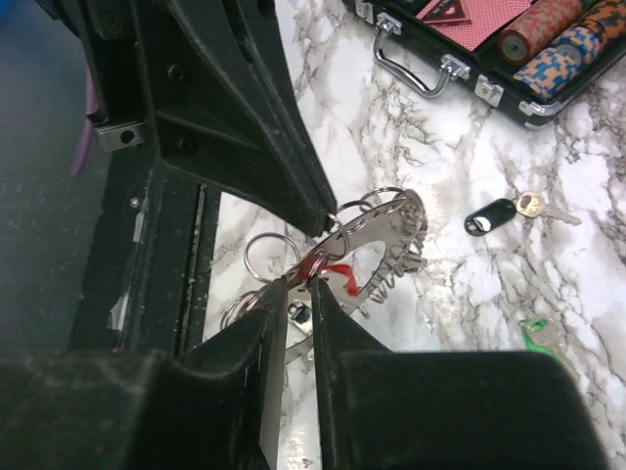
real distance point (304,272) to point (509,181): 287 mm
point (304,272) camera range: 151 mm
d(point (335,64), point (493,275)): 299 mm
